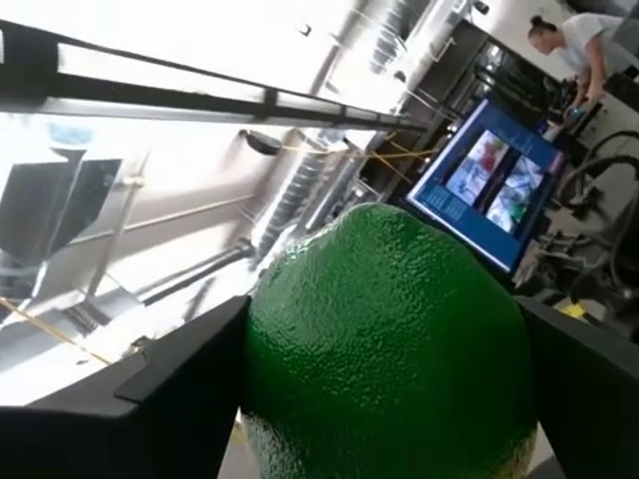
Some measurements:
<question>How far does point <286, 40> lie from the point of view of this shot (centimeters)? Round it. Say it as you would aloud.</question>
<answer>three hundred fifty-five centimetres</answer>
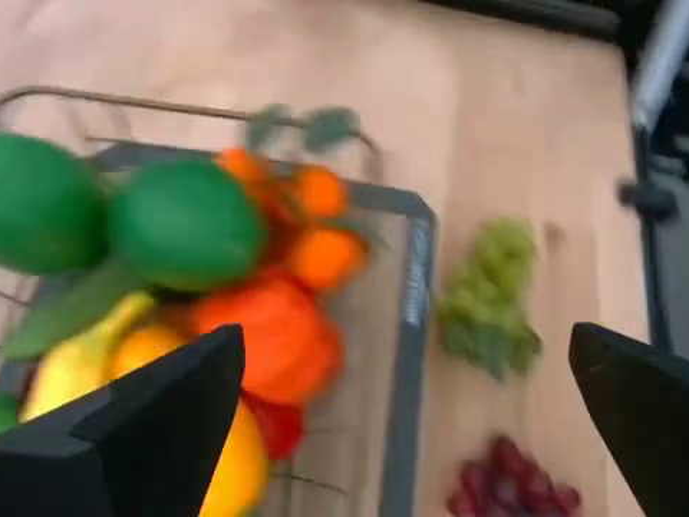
<question>How far does point <19, 76> lie from the point of view of this shot (centimeters)? Round it. Say it as you would aloud.</question>
<answer>forty-two centimetres</answer>
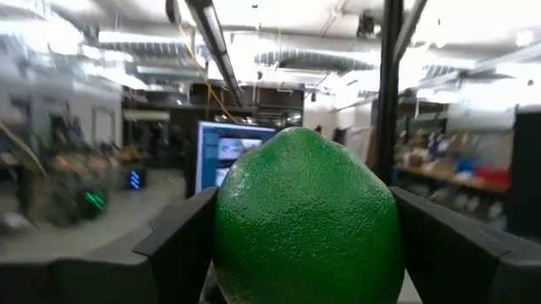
<question>How far does point <46, 163> lie from the point of view of this shot (centimeters)? Round it. Say it as you would aloud.</question>
<answer>three hundred ninety centimetres</answer>
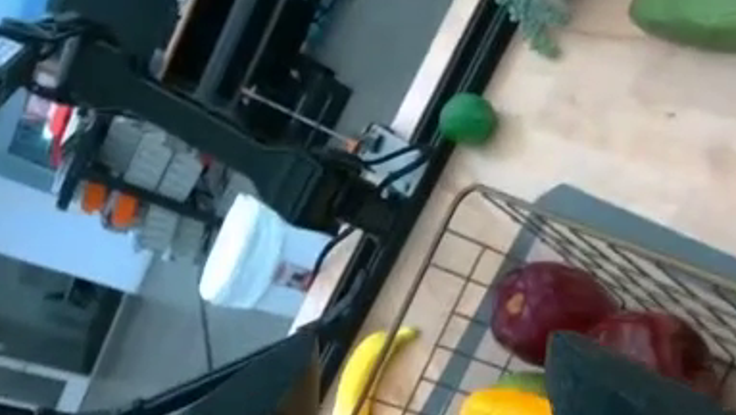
<question>How far does point <677, 200> lie from the point of view of this shot (centimeters)? Round it. Say it as you would aloud.</question>
<answer>forty-one centimetres</answer>
